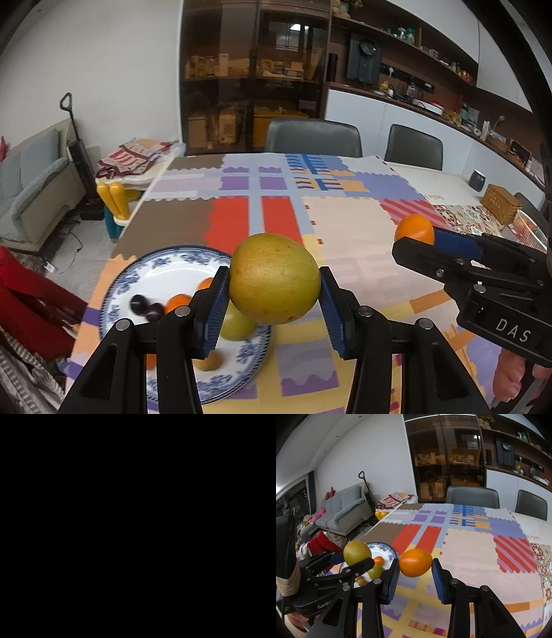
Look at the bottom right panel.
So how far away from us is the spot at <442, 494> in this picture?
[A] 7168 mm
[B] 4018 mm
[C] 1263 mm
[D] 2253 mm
C
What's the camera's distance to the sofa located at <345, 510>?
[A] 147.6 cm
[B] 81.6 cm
A
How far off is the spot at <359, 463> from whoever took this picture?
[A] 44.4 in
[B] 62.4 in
B
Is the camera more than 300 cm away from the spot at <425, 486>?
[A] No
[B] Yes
A
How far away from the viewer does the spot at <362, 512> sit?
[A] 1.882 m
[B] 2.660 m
A
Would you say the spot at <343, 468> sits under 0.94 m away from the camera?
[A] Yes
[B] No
B
